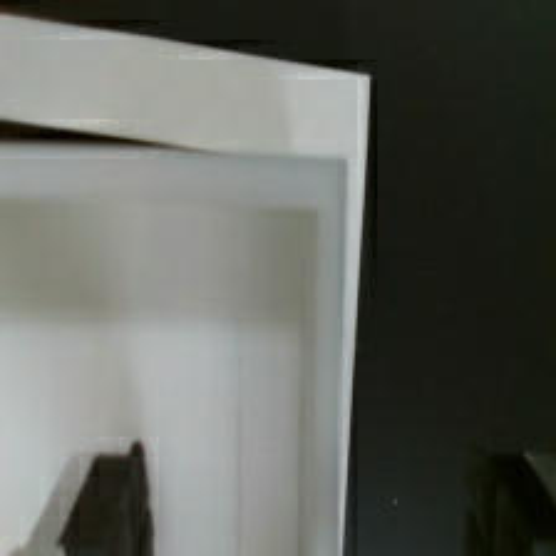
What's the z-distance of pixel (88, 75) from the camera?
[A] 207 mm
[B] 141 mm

[B]

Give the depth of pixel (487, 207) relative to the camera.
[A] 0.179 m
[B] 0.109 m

[A]

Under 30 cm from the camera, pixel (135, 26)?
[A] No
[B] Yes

[B]

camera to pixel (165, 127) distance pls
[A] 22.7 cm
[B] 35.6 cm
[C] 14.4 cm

[C]

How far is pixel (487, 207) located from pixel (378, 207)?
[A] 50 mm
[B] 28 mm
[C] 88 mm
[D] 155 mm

[A]

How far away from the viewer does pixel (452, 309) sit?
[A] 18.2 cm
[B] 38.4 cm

[A]

